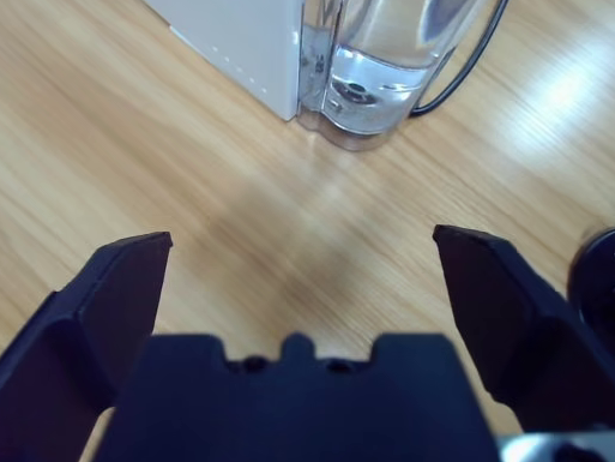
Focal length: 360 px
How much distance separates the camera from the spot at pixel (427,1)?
5.9 in

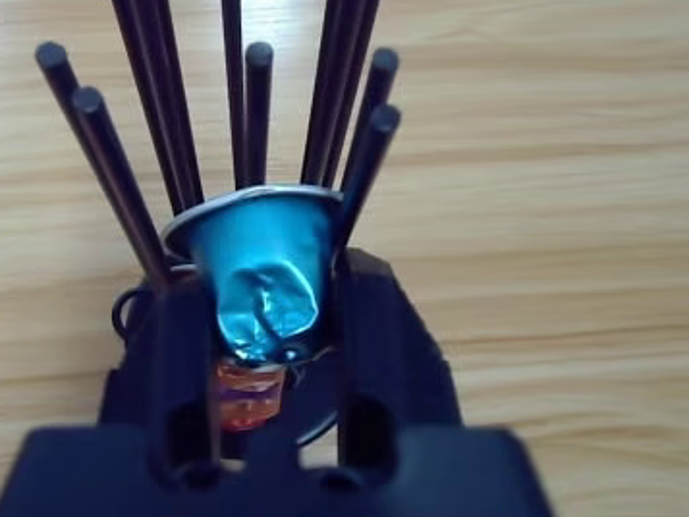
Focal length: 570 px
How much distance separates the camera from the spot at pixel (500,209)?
12.1 in

